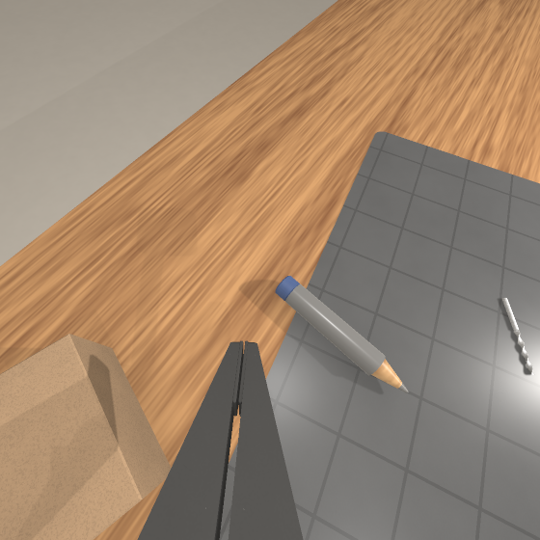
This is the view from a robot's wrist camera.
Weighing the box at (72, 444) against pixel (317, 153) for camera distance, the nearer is the box at (72, 444).
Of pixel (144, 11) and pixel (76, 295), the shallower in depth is pixel (76, 295).
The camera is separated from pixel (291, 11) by 1653 mm.
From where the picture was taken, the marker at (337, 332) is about 191 mm away.
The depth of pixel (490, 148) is 308 mm.
